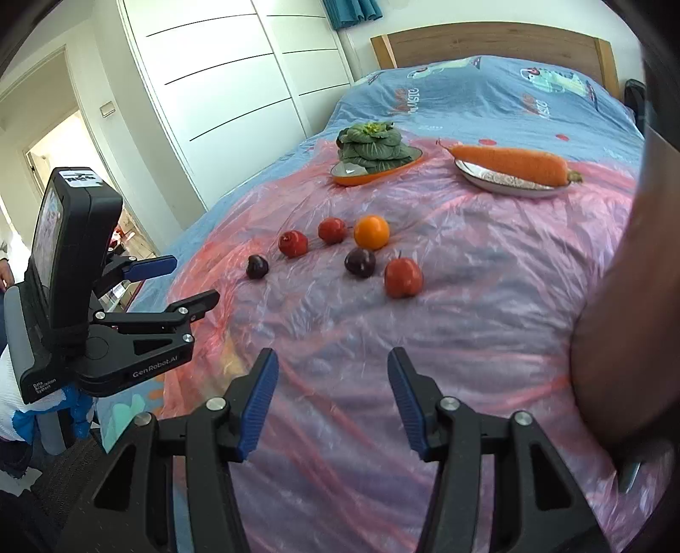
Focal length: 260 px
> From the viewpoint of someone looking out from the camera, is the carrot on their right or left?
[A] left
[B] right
[B] right
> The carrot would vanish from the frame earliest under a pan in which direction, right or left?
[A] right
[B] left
[B] left
